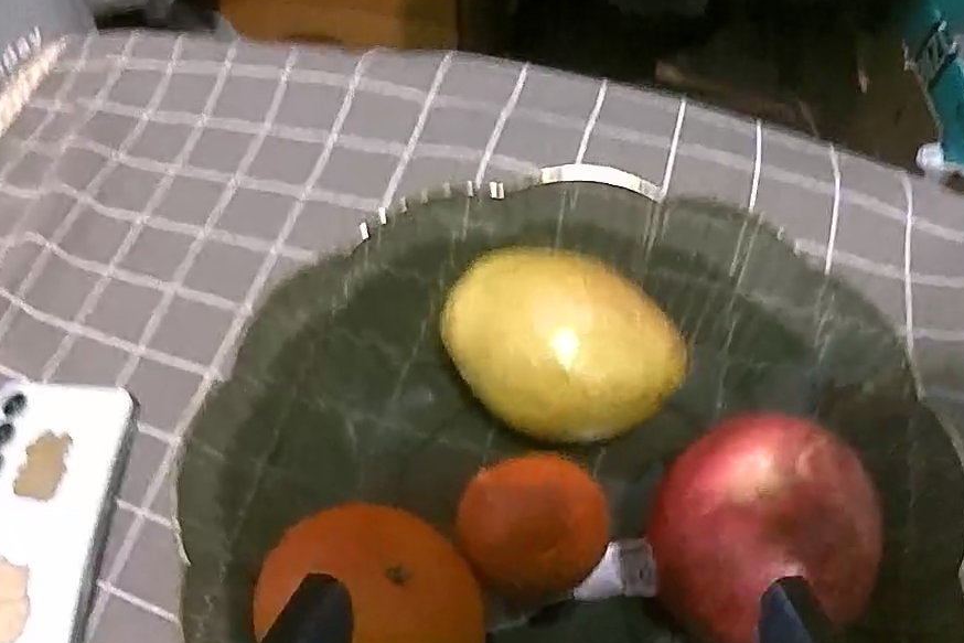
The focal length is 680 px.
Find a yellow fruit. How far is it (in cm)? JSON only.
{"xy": [558, 344], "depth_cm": 20.9}
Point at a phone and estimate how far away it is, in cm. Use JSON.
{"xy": [1, 638], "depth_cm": 17.2}
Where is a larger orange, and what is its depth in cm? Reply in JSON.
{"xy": [411, 588], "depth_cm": 16.9}
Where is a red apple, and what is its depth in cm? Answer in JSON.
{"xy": [767, 499], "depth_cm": 17.5}
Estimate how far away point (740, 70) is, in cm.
76.4
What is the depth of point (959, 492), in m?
0.19
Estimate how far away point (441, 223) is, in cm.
24.4
